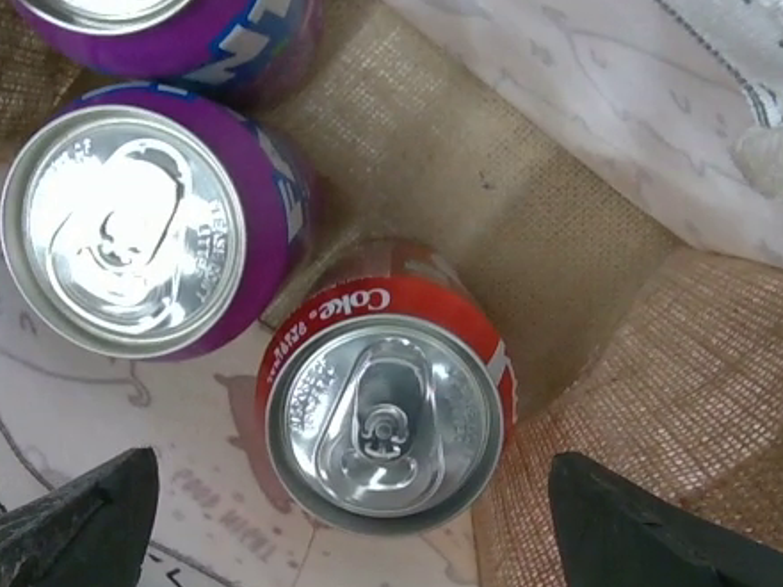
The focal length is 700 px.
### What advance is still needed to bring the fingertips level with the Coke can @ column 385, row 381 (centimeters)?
1.4 cm

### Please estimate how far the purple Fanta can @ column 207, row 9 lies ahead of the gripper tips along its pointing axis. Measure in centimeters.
6.6 cm

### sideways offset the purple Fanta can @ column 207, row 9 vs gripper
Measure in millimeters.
30 mm to the left

